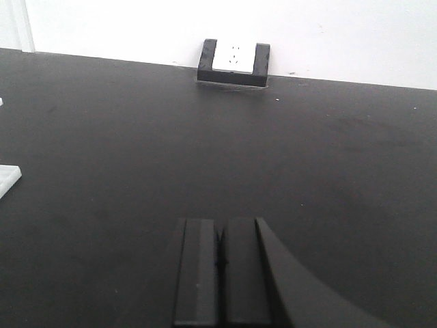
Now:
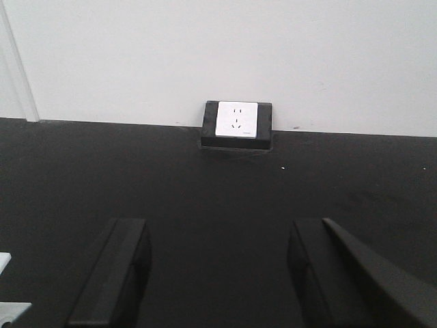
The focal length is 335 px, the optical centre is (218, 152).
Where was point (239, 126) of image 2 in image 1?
[236, 62]
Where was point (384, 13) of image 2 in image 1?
out of view
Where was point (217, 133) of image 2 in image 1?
[214, 67]
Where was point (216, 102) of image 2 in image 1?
[215, 40]
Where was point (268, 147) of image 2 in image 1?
[264, 85]
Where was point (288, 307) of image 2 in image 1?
[276, 189]
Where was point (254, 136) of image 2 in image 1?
[250, 71]
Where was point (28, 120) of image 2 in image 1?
[23, 51]
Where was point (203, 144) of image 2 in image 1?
[199, 79]
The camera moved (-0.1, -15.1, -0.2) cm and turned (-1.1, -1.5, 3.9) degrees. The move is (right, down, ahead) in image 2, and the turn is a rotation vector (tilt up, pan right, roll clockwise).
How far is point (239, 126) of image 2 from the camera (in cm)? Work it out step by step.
In image 1: (236, 62)
Lens distortion: small
Corrected for the turn = (236, 62) rotated by (1.1, 1.5, -3.9) degrees = (238, 54)
Shift in y = 54 − 126 = -72 px
Pixels from centre = 54 − 152 = -98 px
Depth = (focal length × move down − pixels from centre × move ahead) / shift = (335 × (-15.1) − (-98) × (-0.2)) / (-72) = (-5058.5 − 19.6) / (-72) = -5078.1 / (-72) = 70.5 cm
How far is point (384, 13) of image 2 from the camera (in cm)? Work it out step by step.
In image 1: out of view, so can't triangulate
Depth ≈ 61.5 cm
